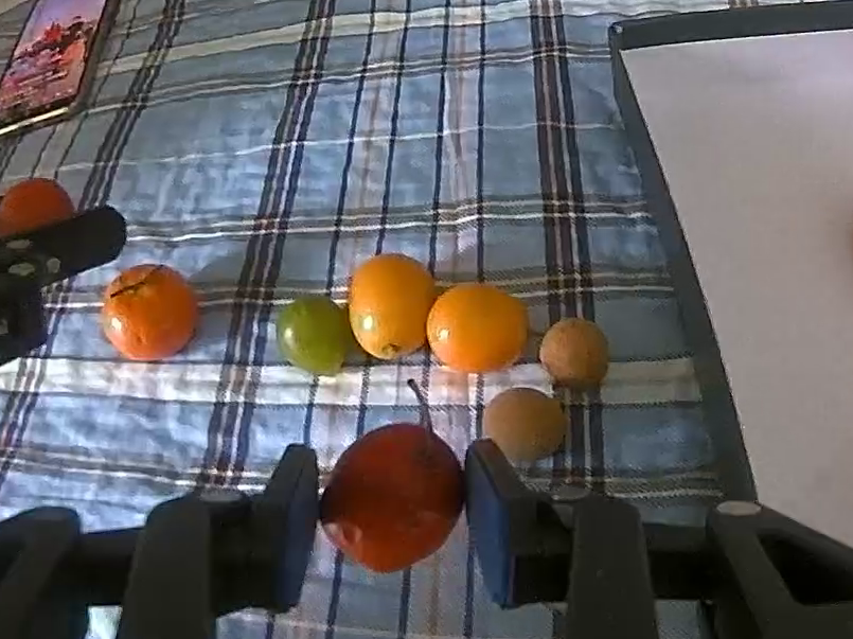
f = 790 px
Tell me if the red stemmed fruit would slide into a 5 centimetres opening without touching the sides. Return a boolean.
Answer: true
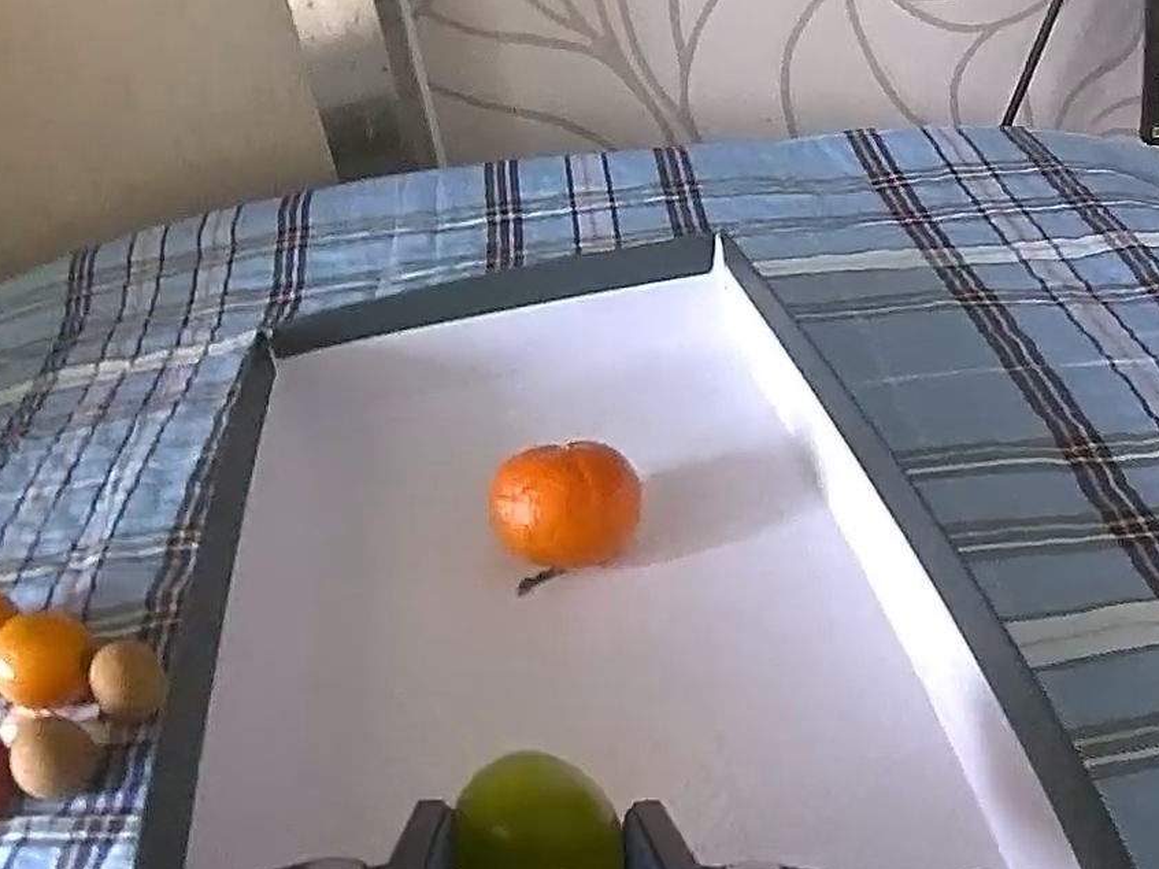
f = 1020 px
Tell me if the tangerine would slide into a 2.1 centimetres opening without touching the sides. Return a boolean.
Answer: false
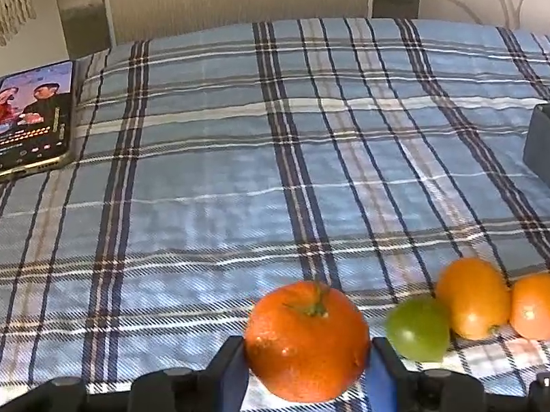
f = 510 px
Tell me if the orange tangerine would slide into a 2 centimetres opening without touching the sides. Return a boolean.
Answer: false
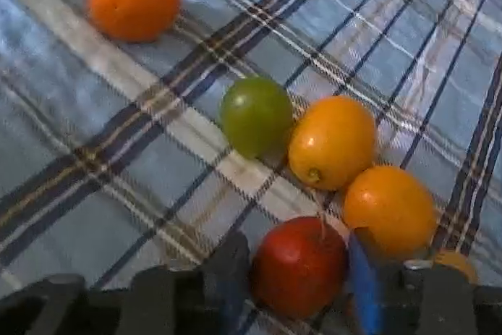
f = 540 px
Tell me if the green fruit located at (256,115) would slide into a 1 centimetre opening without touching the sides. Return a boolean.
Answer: false
